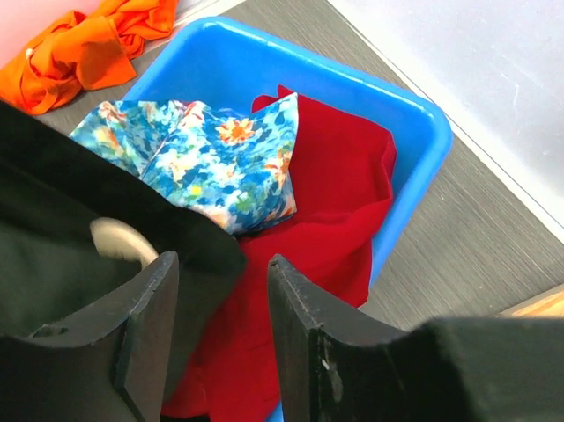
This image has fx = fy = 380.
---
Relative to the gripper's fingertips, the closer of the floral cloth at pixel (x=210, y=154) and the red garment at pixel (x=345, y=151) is the floral cloth.
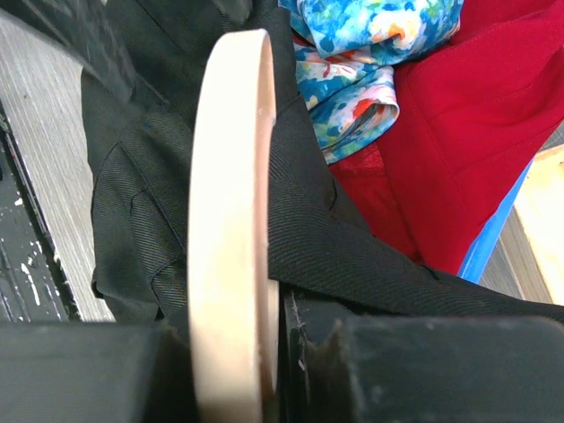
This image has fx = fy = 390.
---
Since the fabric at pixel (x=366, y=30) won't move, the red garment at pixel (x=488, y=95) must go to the left in the image to meet it.
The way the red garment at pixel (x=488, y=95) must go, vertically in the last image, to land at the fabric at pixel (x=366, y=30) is up.
